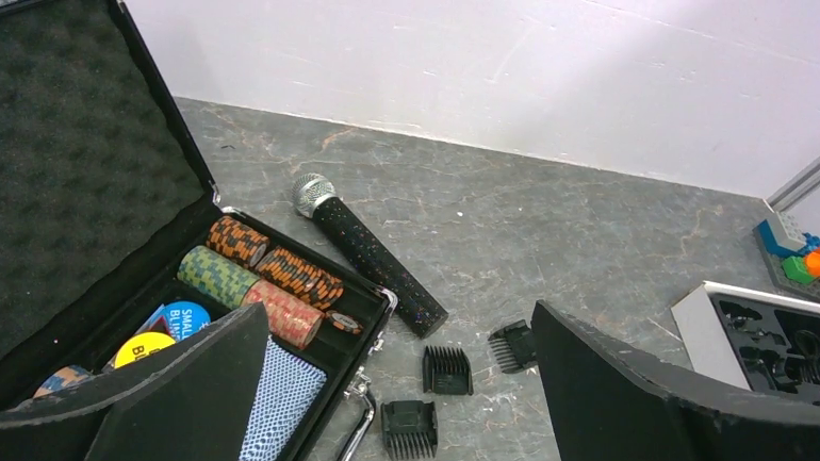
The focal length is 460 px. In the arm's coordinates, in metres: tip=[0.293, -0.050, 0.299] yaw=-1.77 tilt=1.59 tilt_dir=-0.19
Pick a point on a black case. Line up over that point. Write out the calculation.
Black case: pixel (83, 196)
Where the gripper would land: below the picture
Offset right in the picture: about -0.221 m
Offset up in the picture: about 0.194 m
Picture right, in the arm's axes = (cos(yaw), sin(yaw)) = (cos(-1.77), sin(-1.77)) = (-0.198, -0.980)
Picture up, in the arm's axes = (-sin(yaw), cos(yaw)) = (0.980, -0.198)
Move = offset right * picture right + offset up * picture up = -0.221 * (-0.198, -0.980) + 0.194 * (0.980, -0.198) = (0.234, 0.178) m
Target = tip + move = (0.293, -0.050) + (0.234, 0.178) = (0.527, 0.128) m
Distance to move = sqrt(0.234^2 + 0.178^2) = 0.294 m
Lined up to begin with (within 0.02 m)? 0.294 >= 0.02, so no
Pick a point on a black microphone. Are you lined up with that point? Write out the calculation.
Black microphone: pixel (321, 207)
Where the gripper would land: below the picture
Offset right in the picture: about -0.034 m
Offset up in the picture: about 0.292 m
Picture right, in the arm's axes = (cos(yaw), sin(yaw)) = (cos(-1.77), sin(-1.77)) = (-0.198, -0.980)
Picture up, in the arm's axes = (-sin(yaw), cos(yaw)) = (0.980, -0.198)
Move = offset right * picture right + offset up * picture up = -0.034 * (-0.198, -0.980) + 0.292 * (0.980, -0.198) = (0.293, -0.024) m
Target = tip + move = (0.293, -0.050) + (0.293, -0.024) = (0.586, -0.074) m
Distance to move = sqrt(0.293^2 + (-0.024)^2) = 0.294 m
Lined up (within 0.02 m)? 0.294 >= 0.02, so no
